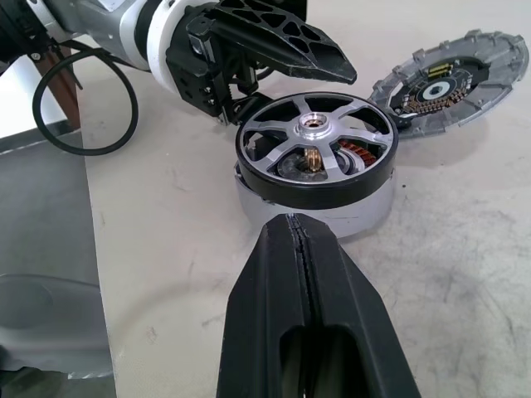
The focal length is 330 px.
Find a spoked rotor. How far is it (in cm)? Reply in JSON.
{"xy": [314, 149], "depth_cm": 16.7}
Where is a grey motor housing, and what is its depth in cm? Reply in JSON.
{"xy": [331, 217], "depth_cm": 16.7}
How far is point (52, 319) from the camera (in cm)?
35.1
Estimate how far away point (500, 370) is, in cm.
14.2
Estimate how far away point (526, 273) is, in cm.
16.9
